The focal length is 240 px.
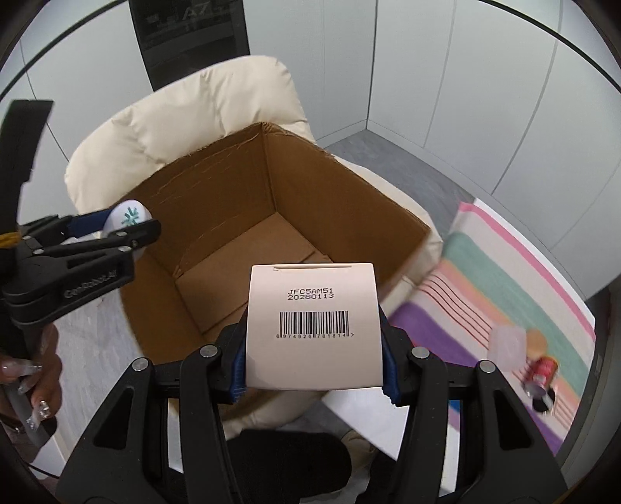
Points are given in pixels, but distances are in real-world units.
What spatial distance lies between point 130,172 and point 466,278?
2.083ft

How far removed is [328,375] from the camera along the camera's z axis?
75 mm

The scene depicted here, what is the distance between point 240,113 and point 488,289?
0.588 m

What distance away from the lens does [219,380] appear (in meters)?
0.065

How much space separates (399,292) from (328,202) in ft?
0.678

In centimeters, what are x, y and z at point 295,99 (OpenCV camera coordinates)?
(-3.4, -30.9, 43.7)

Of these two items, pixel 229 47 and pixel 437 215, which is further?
pixel 437 215

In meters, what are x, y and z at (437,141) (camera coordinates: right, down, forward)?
(0.686, -0.565, 1.082)

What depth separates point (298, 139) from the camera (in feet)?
0.977

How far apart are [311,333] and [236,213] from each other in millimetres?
396

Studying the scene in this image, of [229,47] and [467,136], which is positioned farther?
[467,136]

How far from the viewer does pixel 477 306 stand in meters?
0.334

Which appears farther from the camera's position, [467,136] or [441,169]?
[441,169]

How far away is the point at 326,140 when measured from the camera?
1.290 meters

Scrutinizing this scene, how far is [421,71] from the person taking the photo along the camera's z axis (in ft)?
2.865

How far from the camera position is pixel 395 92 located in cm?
108.4

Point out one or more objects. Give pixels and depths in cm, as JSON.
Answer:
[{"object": "carton", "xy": [313, 326], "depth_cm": 8.4}, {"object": "striped cloth", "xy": [505, 279], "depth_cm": 35.6}, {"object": "compact", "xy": [128, 217], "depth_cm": 15.6}]

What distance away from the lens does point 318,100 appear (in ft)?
3.407
